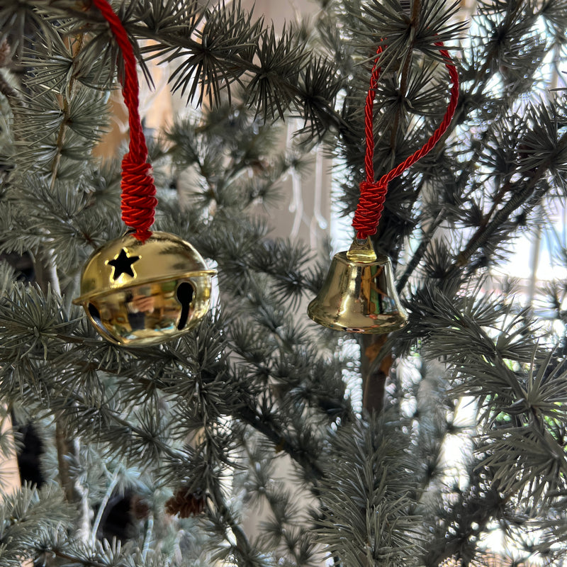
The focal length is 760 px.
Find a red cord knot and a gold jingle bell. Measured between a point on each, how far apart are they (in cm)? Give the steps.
Red cord knot: at (137, 196), depth ≈ 23.9 cm
Gold jingle bell: at (145, 288), depth ≈ 23.6 cm
Difference across the image ≈ 2.9 cm
Depth difference = 23.9 − 23.6 = 0.3 cm
Distance = √(difference across the image² + depth difference²) = √(2.9² + 0.3²) = 2.9 cm
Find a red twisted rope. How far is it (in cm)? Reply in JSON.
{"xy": [380, 187], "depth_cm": 26.8}
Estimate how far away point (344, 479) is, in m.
0.29
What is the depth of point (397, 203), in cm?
30.4
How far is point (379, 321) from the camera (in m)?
0.28
